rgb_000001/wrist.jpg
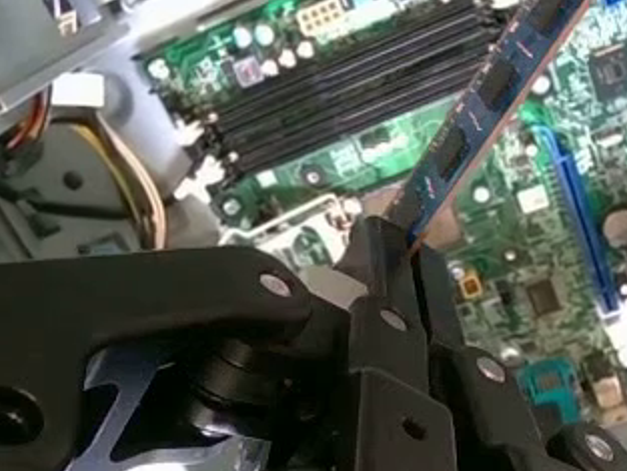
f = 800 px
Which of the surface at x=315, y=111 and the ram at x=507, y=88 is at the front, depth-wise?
The nearer one is the ram at x=507, y=88.
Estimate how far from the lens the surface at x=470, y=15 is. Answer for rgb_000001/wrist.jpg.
Depth: 34.4 cm.
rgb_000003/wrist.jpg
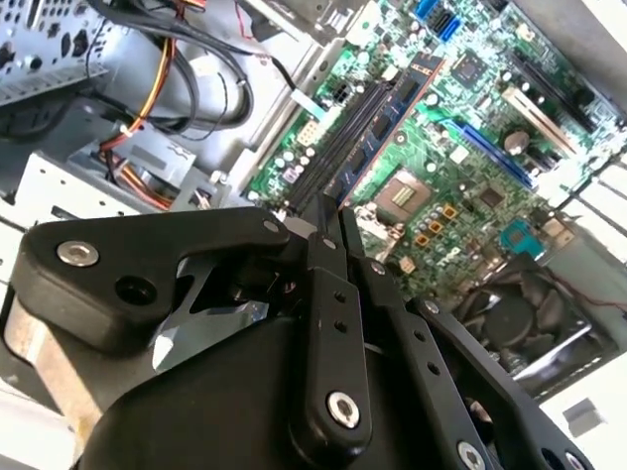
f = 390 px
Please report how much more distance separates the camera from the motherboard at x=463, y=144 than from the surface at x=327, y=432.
Something like 27.7 cm.
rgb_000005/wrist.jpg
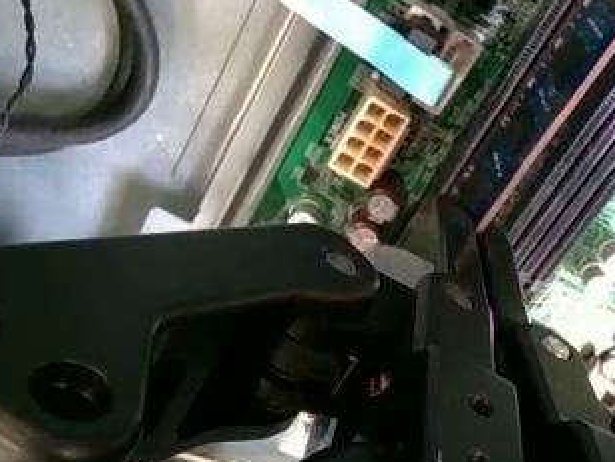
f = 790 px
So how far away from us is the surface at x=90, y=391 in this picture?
Somewhere near 7.5 cm.
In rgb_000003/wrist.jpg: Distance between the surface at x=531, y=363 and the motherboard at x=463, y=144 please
It's about 17.9 cm.
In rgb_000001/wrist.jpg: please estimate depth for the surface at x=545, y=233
The camera is 38.8 cm from the surface at x=545, y=233.
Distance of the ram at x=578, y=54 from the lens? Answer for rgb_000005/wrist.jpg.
15.8 cm from the camera.
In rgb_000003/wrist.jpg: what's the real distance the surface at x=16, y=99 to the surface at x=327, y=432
Around 24.8 cm.
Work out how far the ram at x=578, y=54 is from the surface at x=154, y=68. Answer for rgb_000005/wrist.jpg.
I'd say 9.3 cm.
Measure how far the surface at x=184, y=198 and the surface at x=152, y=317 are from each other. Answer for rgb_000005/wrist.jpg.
Just about 12.1 cm.
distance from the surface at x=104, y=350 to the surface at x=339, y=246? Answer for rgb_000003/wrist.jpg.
Roughly 7.5 cm in a straight line.
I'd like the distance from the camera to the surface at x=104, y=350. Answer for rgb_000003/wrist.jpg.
It's about 6.5 cm away.
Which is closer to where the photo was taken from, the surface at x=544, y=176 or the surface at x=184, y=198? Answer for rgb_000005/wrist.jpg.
It looks like the surface at x=544, y=176 is nearer.
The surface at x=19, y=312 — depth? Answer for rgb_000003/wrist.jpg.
Roughly 6.7 cm from the viewpoint.
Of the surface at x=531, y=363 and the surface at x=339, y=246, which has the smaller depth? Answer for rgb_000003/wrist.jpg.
The nearer one is the surface at x=339, y=246.
